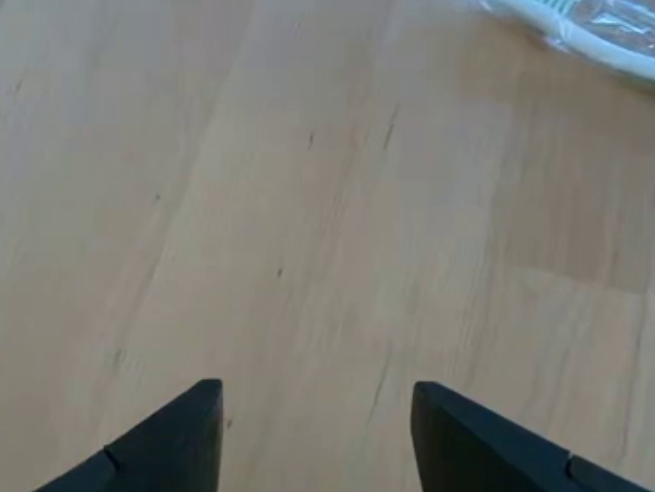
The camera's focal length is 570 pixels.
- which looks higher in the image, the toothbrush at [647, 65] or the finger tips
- In the image, the toothbrush at [647, 65] appears higher than the finger tips.
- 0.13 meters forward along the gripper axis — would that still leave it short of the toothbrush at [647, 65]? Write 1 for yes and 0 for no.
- 0
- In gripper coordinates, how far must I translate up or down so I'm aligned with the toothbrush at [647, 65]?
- You'd move 66 millimeters up.
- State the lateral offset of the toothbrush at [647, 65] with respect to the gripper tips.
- It comes to 112 millimeters right.
